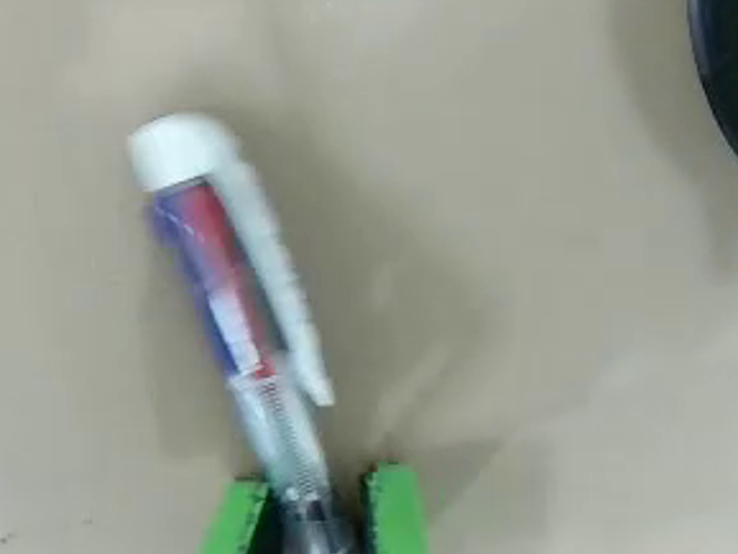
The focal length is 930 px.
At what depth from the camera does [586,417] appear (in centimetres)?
16.2

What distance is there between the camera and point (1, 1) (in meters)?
0.120

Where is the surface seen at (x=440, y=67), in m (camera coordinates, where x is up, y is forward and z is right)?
(0.031, 0.135, 0.011)

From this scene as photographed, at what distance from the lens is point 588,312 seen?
15.4 centimetres

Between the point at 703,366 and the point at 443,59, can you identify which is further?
the point at 703,366

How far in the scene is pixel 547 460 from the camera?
16.4 centimetres

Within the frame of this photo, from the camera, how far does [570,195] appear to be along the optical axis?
0.146m

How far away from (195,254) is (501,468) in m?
0.069

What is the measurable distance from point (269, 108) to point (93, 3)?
30 mm

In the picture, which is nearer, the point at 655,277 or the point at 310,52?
the point at 310,52

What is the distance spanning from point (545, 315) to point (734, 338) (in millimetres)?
39

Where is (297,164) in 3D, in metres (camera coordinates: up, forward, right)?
(0.017, 0.136, -0.010)

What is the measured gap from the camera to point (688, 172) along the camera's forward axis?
0.148m

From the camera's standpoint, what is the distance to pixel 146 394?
0.475 ft

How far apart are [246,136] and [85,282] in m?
0.033

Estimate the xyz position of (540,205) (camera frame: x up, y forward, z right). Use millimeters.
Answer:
(11, 145, 27)

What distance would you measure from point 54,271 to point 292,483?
51 millimetres

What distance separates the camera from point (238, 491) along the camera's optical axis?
145 mm

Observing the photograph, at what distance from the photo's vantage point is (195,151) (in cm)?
13.0
